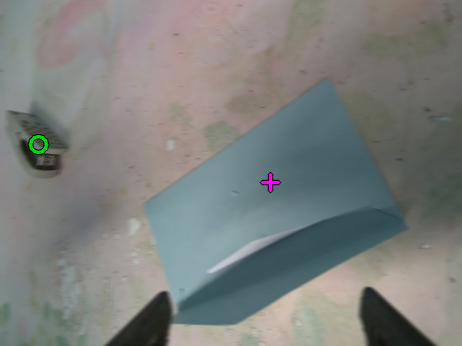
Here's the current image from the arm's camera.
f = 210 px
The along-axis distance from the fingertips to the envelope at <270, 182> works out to 0.100 m.
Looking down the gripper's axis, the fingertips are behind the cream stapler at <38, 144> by 0.199 m.
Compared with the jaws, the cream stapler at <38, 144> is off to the left.
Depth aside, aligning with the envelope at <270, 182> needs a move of 0.008 m right and 0.002 m up.
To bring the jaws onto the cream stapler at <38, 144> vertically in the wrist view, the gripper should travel 0.003 m up.
